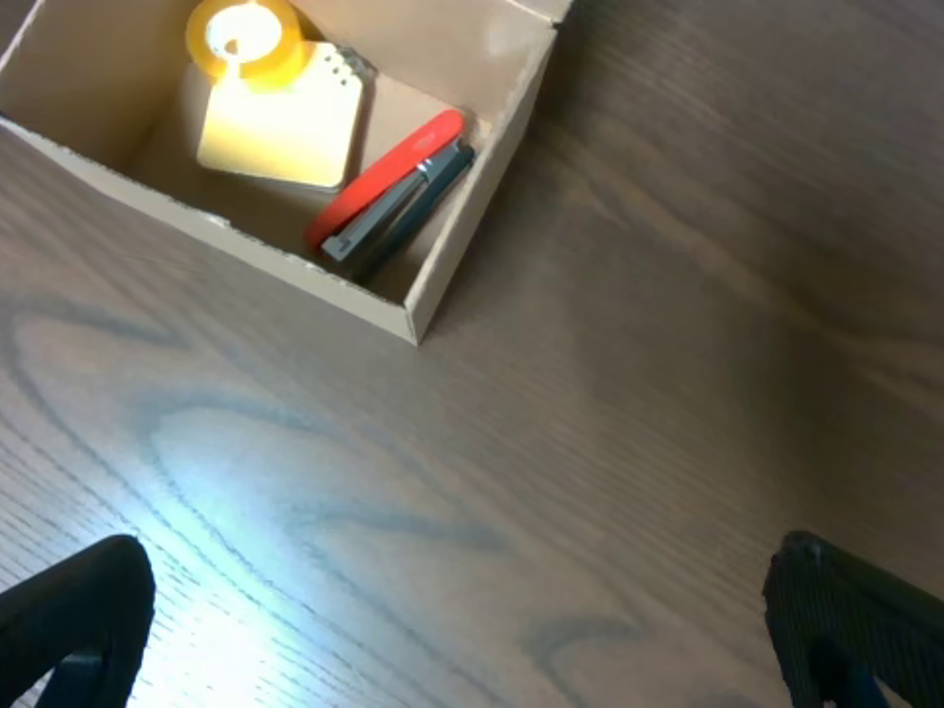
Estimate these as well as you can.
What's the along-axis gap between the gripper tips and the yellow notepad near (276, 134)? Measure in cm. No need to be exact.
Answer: 28cm
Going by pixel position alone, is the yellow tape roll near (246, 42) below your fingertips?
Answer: no
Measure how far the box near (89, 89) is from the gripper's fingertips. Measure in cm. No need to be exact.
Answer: 30cm
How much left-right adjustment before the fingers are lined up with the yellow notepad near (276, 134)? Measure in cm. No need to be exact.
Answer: 9cm to the left
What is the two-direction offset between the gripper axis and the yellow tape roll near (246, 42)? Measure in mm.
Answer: 110mm to the left, 80mm up
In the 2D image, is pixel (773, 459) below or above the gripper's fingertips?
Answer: above
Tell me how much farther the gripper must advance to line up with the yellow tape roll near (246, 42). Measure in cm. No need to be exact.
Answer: 30cm
